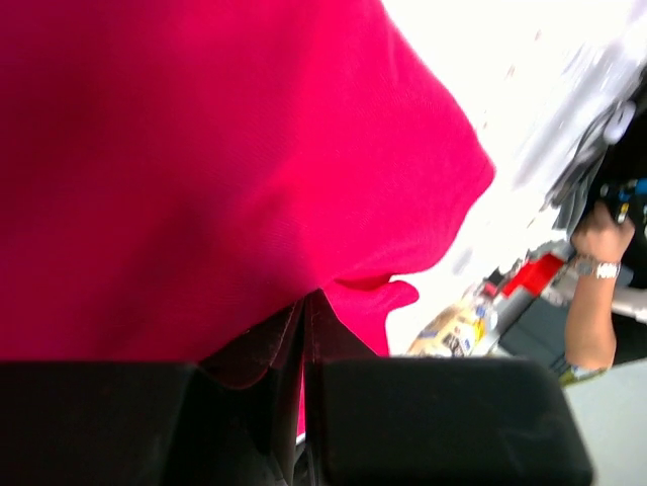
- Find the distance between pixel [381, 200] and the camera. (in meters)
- 0.14 m
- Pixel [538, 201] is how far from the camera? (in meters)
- 0.58 m
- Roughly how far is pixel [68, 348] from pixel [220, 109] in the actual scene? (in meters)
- 0.06 m
